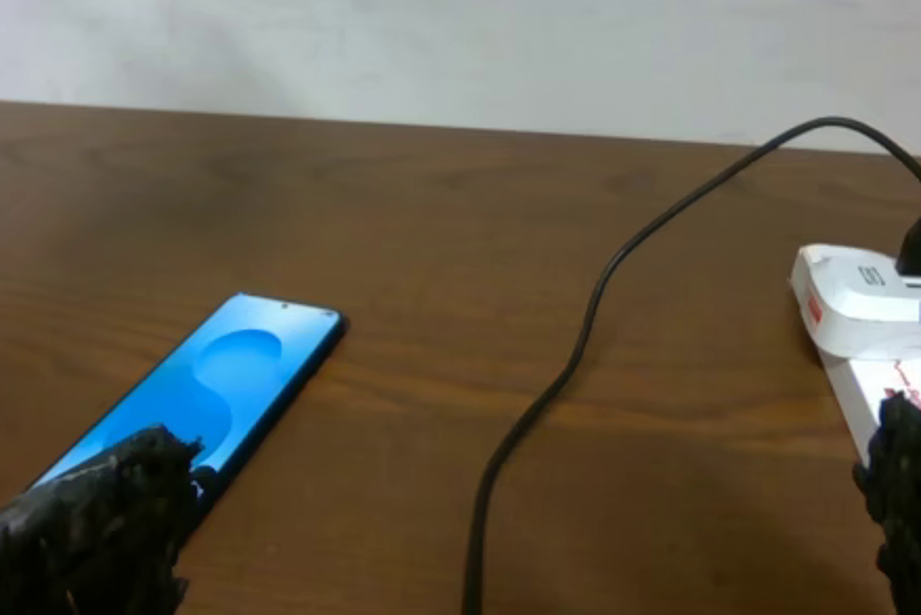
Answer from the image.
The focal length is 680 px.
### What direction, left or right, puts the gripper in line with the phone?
In the photo, the phone is found to the left of the gripper.

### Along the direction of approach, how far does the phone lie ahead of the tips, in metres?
The approach-axis offset between the TCP and the phone is 0.188 m.

